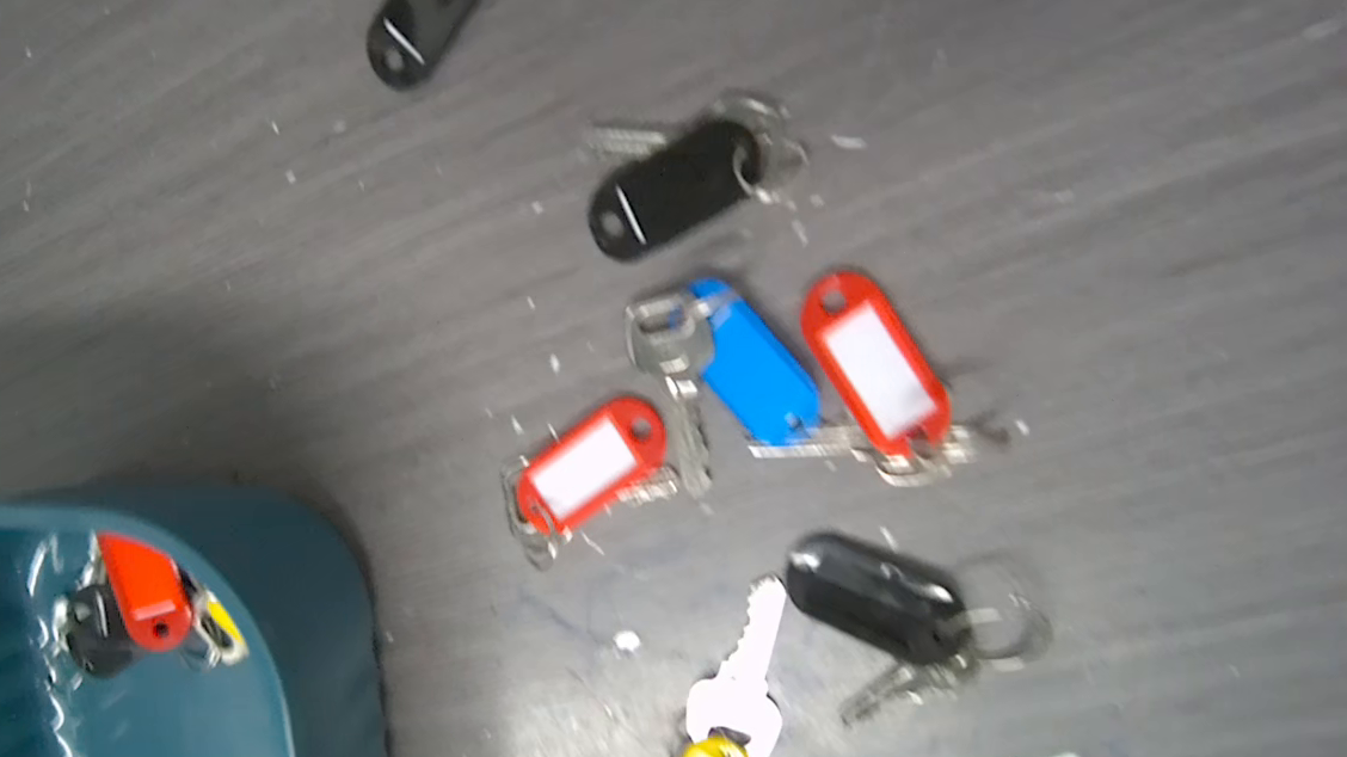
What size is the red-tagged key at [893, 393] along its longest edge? 4.9 centimeters
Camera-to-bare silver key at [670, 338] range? 22.3 centimeters
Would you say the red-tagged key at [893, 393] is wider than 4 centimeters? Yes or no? No
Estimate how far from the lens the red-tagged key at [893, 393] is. 20.7 centimeters
